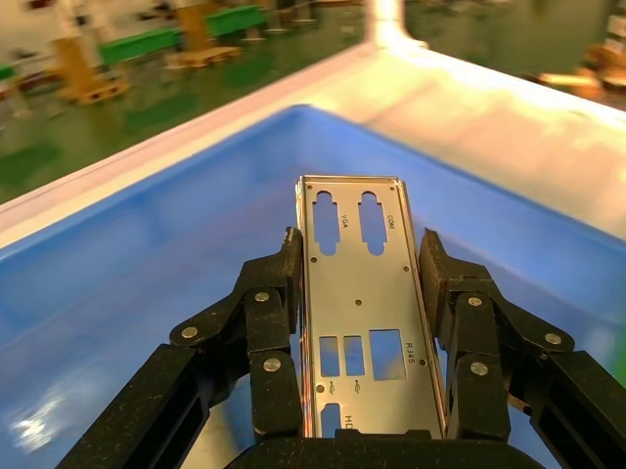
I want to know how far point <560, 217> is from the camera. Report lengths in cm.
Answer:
32.4
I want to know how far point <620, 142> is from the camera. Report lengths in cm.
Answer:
54.6
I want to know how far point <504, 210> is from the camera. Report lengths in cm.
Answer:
35.9
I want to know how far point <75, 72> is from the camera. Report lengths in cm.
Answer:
329.2
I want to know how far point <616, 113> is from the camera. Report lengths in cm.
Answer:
58.1
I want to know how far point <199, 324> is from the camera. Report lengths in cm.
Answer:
11.0
